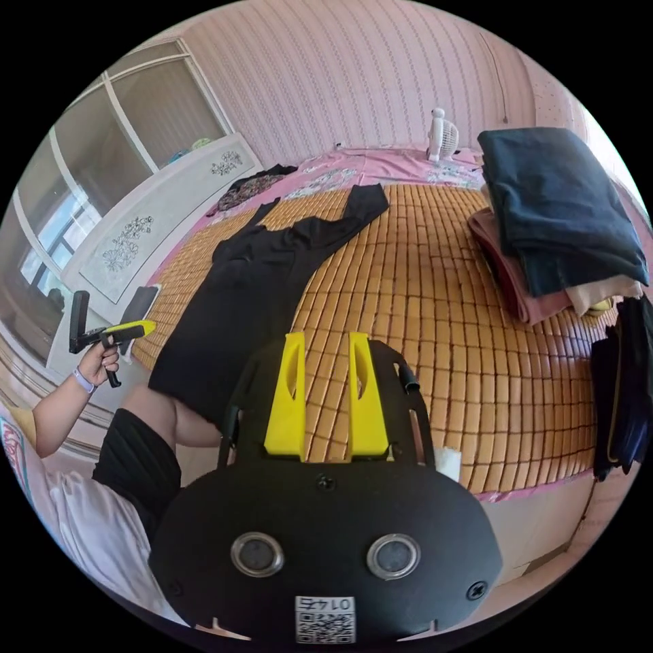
The depth of the surface at (212,209) is 1.011 metres.
The Euclidean distance from the surface at (318,333) to the surface at (212,209) measures 1.363 metres.
In camera coordinates, the surface at (318,333) has a depth of 0.291 metres.
In this image, the depth of the surface at (477,371) is roughly 0.196 metres.
In this image, the depth of the surface at (164,380) is roughly 0.340 metres.
The surface at (164,380) and the surface at (477,371) sit about 0.593 metres from each other.
The camera depth at the surface at (215,331) is 0.352 metres.
From the viewpoint of this photo, the surface at (445,248) is 0.311 metres away.
